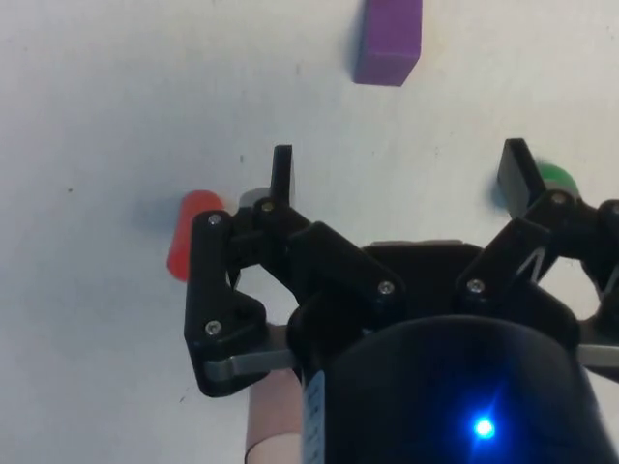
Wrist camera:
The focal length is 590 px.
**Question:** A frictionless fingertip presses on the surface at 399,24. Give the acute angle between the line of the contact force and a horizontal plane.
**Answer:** Roughly 39°.

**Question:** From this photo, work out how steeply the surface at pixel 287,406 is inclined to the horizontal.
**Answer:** Roughly 69°.

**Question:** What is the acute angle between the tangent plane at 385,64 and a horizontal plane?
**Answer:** Roughly 49°.

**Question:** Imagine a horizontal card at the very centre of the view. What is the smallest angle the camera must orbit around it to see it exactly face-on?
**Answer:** Roughly 37°.

